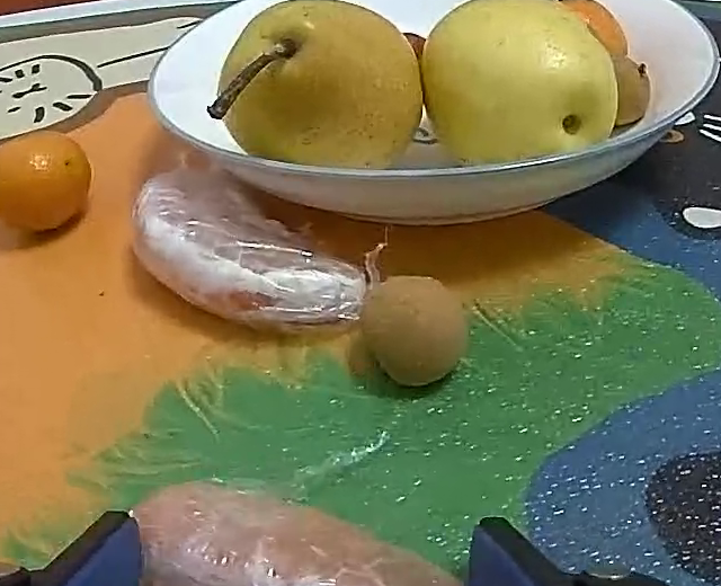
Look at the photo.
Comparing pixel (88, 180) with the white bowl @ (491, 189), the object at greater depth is pixel (88, 180).
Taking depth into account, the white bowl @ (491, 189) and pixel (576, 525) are 9.7cm apart.
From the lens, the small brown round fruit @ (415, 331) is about 20.7cm away.
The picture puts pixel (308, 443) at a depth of 20.5cm.
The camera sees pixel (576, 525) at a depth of 17.7cm.
